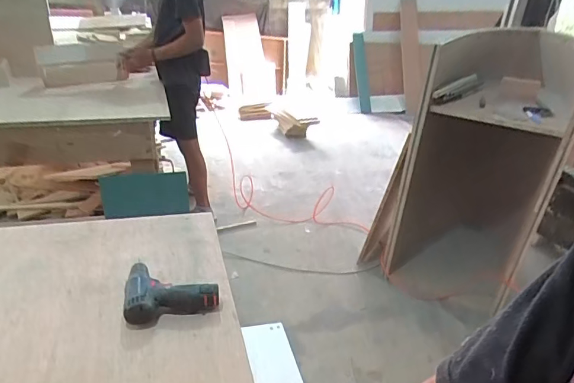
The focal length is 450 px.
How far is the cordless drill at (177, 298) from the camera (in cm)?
94.0
